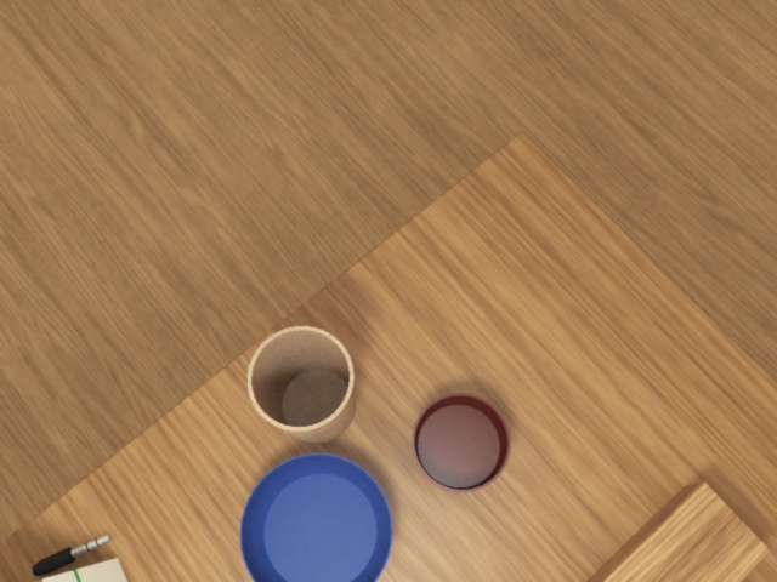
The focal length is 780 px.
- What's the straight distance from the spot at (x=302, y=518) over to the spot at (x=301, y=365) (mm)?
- 114 mm
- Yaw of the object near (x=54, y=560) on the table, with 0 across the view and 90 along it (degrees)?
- 24 degrees
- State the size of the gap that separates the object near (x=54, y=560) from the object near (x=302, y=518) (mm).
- 102 mm
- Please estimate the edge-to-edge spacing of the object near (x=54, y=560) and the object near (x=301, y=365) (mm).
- 149 mm
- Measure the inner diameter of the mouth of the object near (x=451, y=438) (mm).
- 68 mm
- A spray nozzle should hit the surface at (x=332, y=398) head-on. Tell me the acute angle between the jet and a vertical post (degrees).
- 0 degrees
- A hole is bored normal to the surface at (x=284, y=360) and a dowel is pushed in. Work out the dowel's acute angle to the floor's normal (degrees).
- 88 degrees
